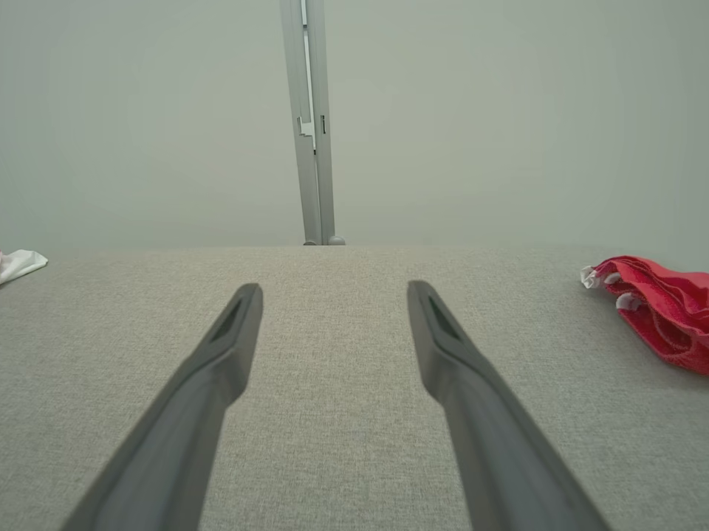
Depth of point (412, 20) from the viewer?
Its depth is about 649 mm.
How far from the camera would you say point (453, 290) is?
384 mm.
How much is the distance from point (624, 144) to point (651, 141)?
They're about 48 mm apart.
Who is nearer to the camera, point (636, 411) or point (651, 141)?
point (636, 411)
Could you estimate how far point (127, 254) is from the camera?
The depth is 500 mm.
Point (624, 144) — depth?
726 mm or so.
